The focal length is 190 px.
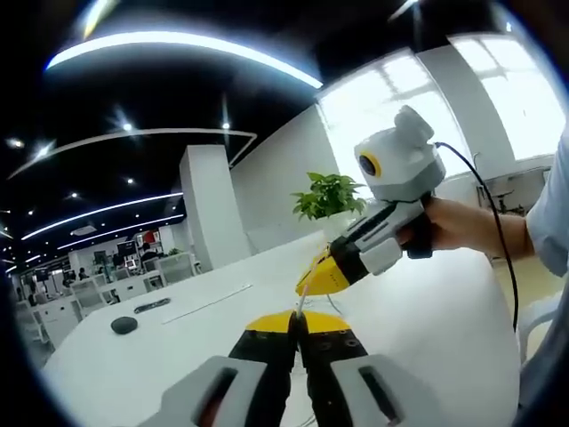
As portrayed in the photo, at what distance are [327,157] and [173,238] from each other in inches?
182.12

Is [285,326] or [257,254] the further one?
[257,254]

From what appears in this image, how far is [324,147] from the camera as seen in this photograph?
2.485 m

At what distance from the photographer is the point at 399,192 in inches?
5.64

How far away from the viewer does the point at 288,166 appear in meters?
2.995

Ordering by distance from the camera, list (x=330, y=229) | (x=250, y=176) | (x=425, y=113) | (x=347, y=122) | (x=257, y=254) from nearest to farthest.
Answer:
(x=330, y=229) → (x=257, y=254) → (x=425, y=113) → (x=347, y=122) → (x=250, y=176)

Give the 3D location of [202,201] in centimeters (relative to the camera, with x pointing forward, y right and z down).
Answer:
(257.0, -138.7, -37.4)

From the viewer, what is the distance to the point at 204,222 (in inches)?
99.98

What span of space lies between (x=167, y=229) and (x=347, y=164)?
5.004m

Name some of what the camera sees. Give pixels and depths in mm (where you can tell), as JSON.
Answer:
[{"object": "strip", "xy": [151, 306], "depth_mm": 477}, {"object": "cable", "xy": [300, 307]}, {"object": "potted plant", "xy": [329, 194], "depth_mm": 869}]

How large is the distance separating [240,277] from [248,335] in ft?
2.148

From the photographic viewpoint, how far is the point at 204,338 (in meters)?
0.257

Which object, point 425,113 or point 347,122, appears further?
point 347,122

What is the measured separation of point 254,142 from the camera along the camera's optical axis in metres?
3.432

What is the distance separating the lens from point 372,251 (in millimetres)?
135

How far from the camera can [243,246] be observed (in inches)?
113.67

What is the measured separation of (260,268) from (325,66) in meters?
2.656

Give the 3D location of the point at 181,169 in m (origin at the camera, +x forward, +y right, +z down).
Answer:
(2.814, -2.014, -1.016)
